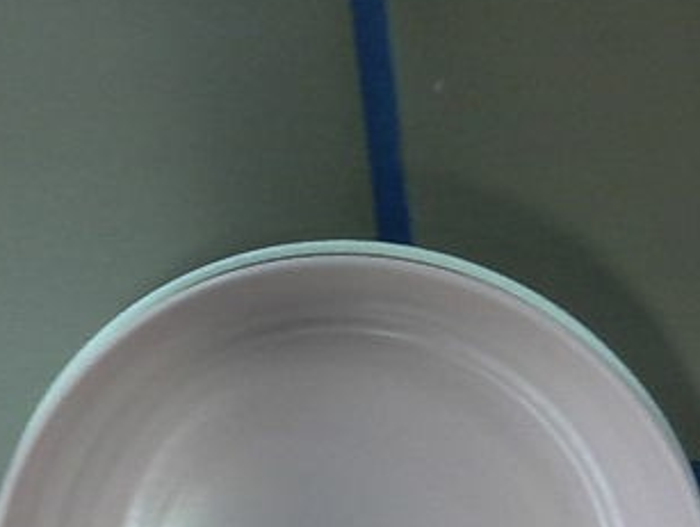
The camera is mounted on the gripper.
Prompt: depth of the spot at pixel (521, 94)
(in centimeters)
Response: 30.5

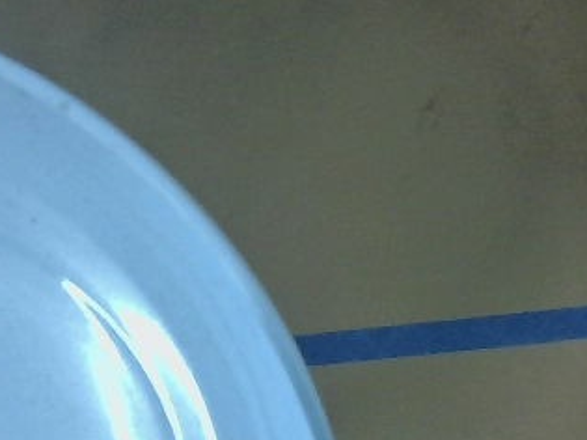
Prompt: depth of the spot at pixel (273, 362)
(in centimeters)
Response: 16.4

